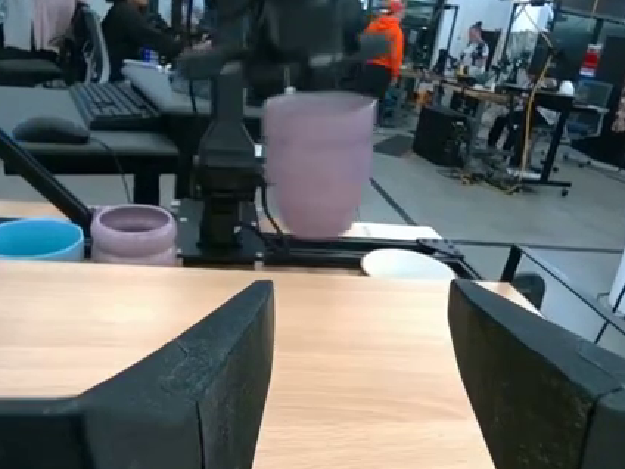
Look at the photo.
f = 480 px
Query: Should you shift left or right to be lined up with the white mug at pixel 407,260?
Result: Right
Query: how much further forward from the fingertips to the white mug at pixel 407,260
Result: Roughly 0.336 m
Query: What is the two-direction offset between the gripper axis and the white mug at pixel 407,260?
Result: Right by 0.075 m, down by 0.155 m
